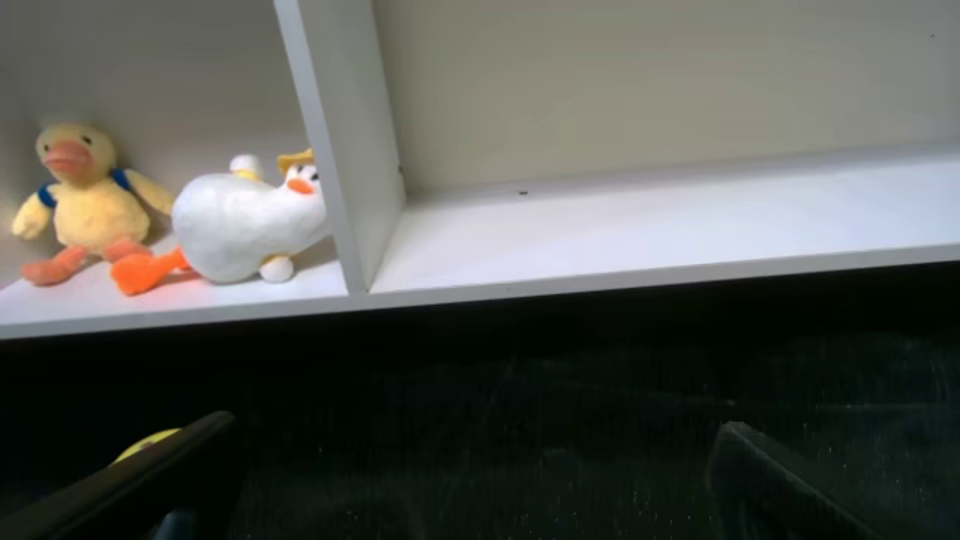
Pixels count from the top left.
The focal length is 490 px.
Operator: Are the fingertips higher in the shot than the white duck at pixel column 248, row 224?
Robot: no
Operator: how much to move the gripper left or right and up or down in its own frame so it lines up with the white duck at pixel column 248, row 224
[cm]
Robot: left 15.3 cm, down 4.8 cm
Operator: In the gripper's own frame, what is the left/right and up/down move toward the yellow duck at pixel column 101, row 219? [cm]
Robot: left 31.4 cm, down 7.6 cm
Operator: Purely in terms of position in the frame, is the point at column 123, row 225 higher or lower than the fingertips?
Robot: higher
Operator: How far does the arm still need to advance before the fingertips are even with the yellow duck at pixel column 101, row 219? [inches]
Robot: 11.6 in
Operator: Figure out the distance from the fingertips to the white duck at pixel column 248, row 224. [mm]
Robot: 272 mm
